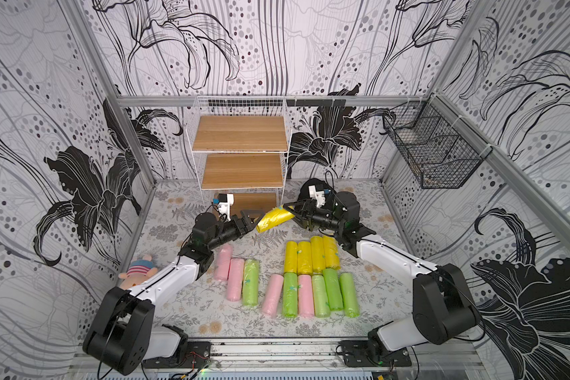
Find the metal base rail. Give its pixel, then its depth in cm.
(304, 364), 74.3 cm
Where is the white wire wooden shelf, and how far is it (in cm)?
(239, 145), 75.8 cm
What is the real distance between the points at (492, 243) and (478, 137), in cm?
31.0
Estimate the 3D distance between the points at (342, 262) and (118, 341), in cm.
78.1
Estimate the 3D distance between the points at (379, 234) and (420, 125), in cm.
46.2
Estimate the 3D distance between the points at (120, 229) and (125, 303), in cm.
62.6
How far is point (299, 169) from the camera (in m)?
1.24
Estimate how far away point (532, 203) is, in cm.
57.7
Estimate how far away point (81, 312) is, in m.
0.79
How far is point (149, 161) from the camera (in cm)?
117.8
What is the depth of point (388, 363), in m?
0.68
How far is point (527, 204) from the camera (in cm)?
58.8
